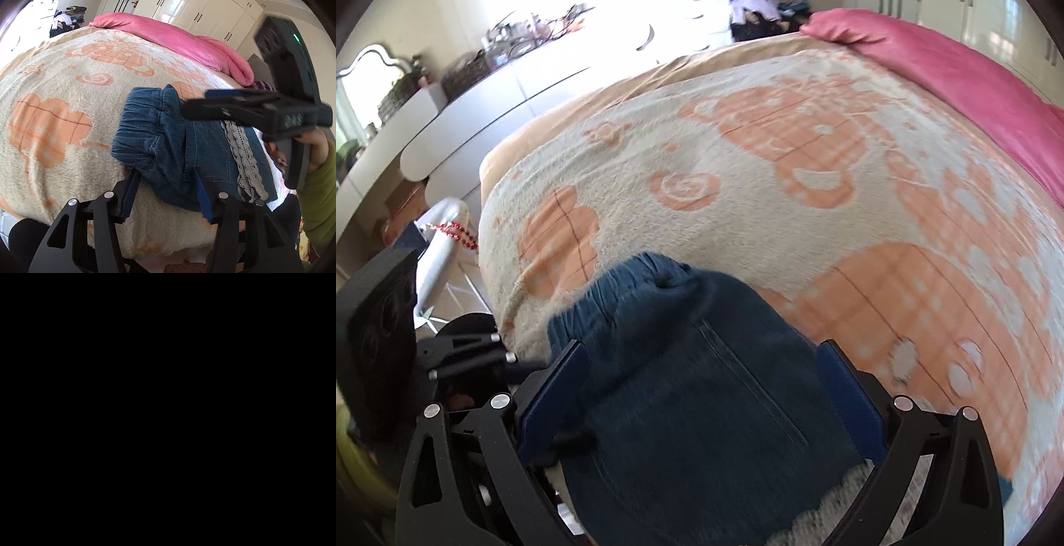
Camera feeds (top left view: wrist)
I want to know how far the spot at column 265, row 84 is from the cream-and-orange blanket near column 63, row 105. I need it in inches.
~64.6 inches

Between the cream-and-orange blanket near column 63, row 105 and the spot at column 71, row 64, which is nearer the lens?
The cream-and-orange blanket near column 63, row 105

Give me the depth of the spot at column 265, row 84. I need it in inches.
~40.6 inches

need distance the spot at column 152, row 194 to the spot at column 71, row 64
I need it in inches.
~11.2 inches

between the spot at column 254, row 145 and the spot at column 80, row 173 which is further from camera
The spot at column 254, row 145

